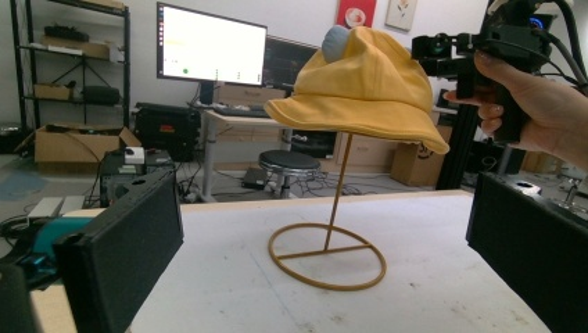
(1) I need to know which is nearer the camera, the surface at (54, 17) or the surface at (64, 188).
Solution: The surface at (64, 188).
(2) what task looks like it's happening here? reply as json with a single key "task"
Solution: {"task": "handling a hat on a display stand with a gripper"}
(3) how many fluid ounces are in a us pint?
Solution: there are 16 us fluid ounces in a us pint.
(4) which is nearer, the stand at (312, 278) or the surface at (179, 35)
Solution: The stand at (312, 278).
(5) Estimate how far from the lens the surface at (21, 113) is. A rough figure will do.
Solution: About 8 feet.
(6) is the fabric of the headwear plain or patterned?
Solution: mostly plain, with visible seams
(7) Estimate, in the real 3D scene, the distance from the surface at (111, 32) to the stand at (312, 278). A rough figure will do.
Solution: About 11 feet.
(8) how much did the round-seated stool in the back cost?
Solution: there's no way to tell its price from the photo.
